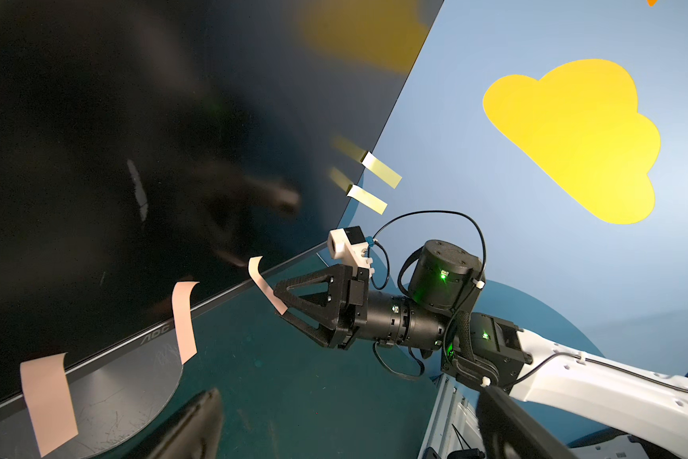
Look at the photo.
Query: my fingertips and the pink sticky note located at (43, 373): how far apart? (Unit: inches) Return JSON.
Result: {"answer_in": 8.1}
